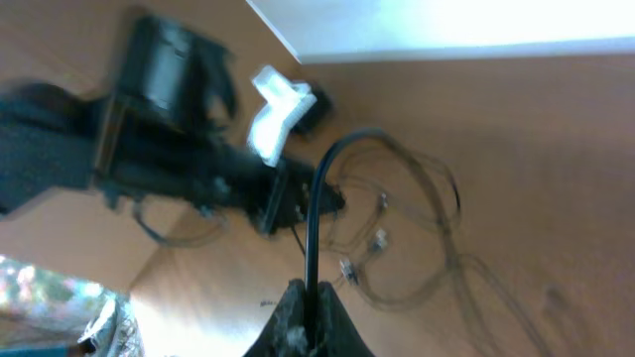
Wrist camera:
Given pixel (528, 243) and pixel (477, 158), return the one farther from the camera.
(A) pixel (477, 158)
(B) pixel (528, 243)
(A)
Given pixel (508, 22) and pixel (36, 327), return the one farther from the camera.
(A) pixel (508, 22)
(B) pixel (36, 327)
(B)
Given pixel (572, 248) and pixel (196, 19), return the one farther from the camera.
(A) pixel (572, 248)
(B) pixel (196, 19)
(B)
What depth does the camera see pixel (626, 233) at?
(A) 62.4cm
(B) 30.0cm
(B)
How long would a straight line from pixel (477, 158) to pixel (196, 19) be?
(A) 140.5cm
(B) 72.3cm
(C) 530.6cm
(D) 273.0cm
(B)
